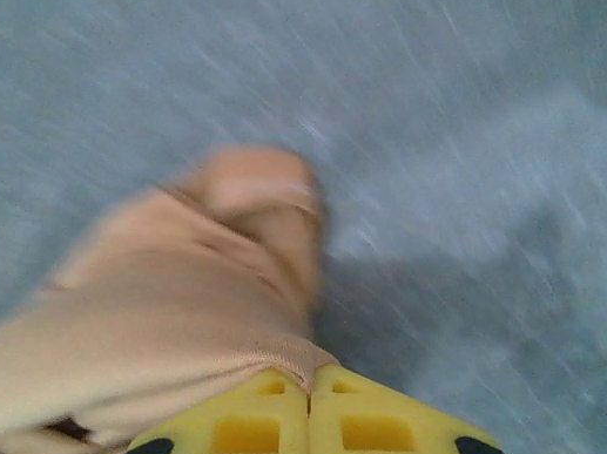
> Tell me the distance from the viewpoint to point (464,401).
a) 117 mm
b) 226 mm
b)
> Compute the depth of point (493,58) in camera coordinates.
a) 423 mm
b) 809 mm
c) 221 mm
c)
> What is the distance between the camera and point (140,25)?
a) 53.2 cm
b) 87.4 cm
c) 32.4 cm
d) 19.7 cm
c)
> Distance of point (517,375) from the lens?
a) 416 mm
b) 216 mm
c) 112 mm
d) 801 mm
b)
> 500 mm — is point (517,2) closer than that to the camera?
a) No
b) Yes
b)
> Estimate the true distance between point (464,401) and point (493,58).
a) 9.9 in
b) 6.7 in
b)
